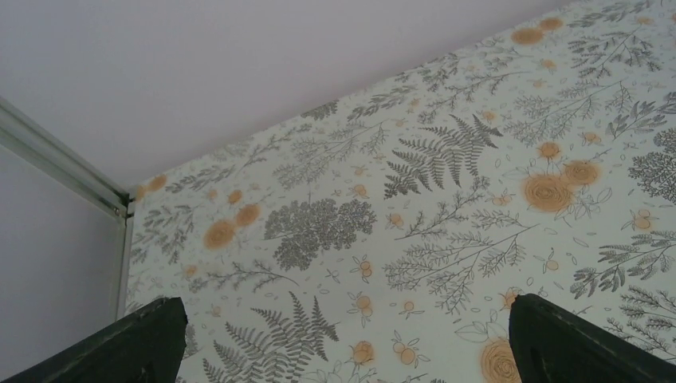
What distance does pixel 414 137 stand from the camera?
42.8cm

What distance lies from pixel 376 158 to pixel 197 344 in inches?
11.09

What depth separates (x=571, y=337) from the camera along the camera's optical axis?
0.068 metres

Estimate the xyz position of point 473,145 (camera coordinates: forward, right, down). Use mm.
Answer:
(398, 155, -52)

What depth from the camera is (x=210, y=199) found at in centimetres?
45.7

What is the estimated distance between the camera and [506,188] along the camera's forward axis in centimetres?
35.6

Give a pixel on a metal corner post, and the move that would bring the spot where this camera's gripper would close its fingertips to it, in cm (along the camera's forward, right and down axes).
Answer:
(64, 171), offset (35.4, -36.4, -5.9)

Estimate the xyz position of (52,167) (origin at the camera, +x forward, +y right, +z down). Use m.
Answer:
(0.436, -0.367, -0.030)

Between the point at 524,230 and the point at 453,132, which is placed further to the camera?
the point at 453,132

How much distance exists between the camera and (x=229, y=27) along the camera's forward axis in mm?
399

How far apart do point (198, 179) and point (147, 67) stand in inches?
6.09

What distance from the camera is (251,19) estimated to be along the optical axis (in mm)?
399

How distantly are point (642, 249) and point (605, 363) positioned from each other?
315mm

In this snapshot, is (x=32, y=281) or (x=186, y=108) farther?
(x=186, y=108)

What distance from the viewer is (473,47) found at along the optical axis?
0.497m

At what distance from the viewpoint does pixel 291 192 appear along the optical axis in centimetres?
42.7

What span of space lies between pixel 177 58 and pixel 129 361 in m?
0.416

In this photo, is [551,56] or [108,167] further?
[108,167]
